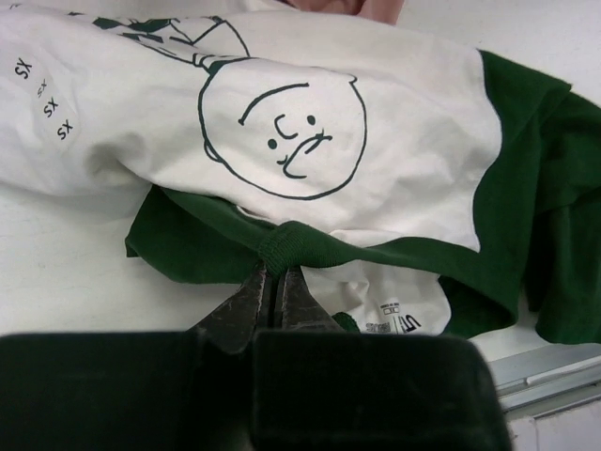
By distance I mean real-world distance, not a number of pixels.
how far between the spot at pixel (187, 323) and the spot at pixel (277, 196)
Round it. 11 cm
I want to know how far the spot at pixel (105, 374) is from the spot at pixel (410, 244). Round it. 22 cm
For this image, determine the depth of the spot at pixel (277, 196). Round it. 21 cm
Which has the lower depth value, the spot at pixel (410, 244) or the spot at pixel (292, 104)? The spot at pixel (292, 104)
